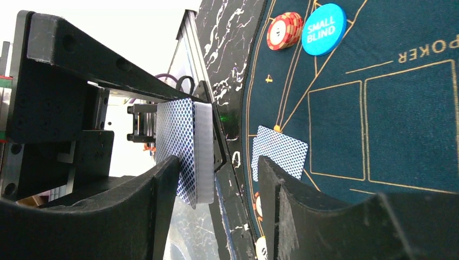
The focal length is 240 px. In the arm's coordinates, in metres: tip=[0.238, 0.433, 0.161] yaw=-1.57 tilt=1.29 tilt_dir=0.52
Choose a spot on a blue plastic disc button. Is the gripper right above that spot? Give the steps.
Blue plastic disc button: at (324, 29)
Going straight down, the gripper lands at: (217, 160)
Offset right in the image ≈ -0.007 m (measured in the arm's xy plane; from this camera angle, the point appears right of the landing spot)
Offset up in the image ≈ 0.128 m
Image right, in the arm's axes = (cos(yaw), sin(yaw)) = (cos(-1.57), sin(-1.57)) = (0.001, -1.000)
Image up, in the arm's axes = (-sin(yaw), cos(yaw)) = (1.000, 0.001)
Move = offset right × image right + offset up × image up = -0.007 × (0.001, -1.000) + 0.128 × (1.000, 0.001) = (0.128, 0.007) m
Goal = tip + move = (0.238, 0.433) + (0.128, 0.007) = (0.366, 0.440) m
Distance to move = √(0.128² + 0.007²) = 0.128 m
Lined up (within 0.02 m)? 0.128 ≥ 0.02, so no
